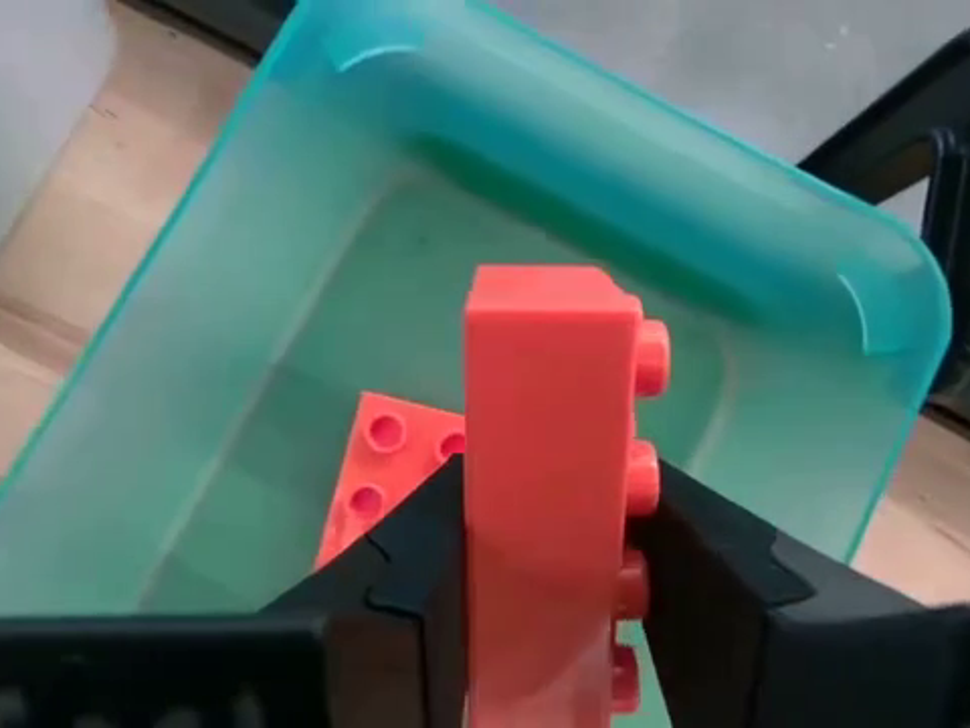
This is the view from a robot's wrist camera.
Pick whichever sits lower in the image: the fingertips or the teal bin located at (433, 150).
The fingertips
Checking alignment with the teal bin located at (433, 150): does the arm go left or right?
left
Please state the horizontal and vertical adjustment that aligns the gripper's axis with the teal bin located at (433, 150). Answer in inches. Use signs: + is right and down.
-1.0, -1.9
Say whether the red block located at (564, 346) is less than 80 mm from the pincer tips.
Yes
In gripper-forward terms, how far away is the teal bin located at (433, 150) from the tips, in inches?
3.3
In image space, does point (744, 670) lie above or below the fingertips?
Below
